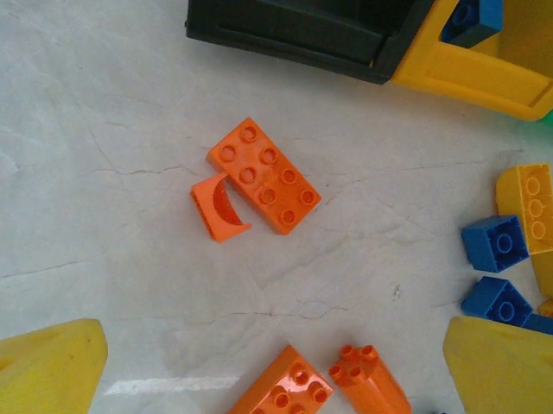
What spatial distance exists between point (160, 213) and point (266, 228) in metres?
0.063

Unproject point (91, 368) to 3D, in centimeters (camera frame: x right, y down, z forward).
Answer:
(-4.7, 4.2, 8.7)

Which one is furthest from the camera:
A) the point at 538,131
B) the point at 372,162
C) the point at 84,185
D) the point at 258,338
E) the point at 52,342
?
the point at 538,131

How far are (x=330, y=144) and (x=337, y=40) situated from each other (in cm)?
6.3

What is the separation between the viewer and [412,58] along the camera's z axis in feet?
0.625

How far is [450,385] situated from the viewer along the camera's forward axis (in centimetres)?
23.9

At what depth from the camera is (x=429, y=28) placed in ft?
0.589

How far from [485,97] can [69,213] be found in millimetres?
258

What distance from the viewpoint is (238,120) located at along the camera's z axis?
0.207 meters

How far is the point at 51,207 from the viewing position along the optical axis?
17.7 centimetres

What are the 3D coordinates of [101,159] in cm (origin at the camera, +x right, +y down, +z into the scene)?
(-9.3, -2.7, 18.5)

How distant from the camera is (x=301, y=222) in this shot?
21.5 cm

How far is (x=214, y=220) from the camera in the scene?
0.169 meters

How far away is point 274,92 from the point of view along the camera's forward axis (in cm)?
21.4

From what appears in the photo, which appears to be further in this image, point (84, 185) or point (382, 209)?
point (382, 209)

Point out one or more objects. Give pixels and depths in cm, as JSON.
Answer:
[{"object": "orange wedge", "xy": [367, 383], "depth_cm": 18.8}, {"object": "orange brick", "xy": [281, 392], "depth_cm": 18.2}, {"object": "yellow bin", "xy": [467, 72], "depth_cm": 20.3}, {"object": "black bin", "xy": [294, 35], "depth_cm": 18.2}]

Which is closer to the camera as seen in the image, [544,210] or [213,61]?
[213,61]

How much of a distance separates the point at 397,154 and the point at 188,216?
5.81 inches
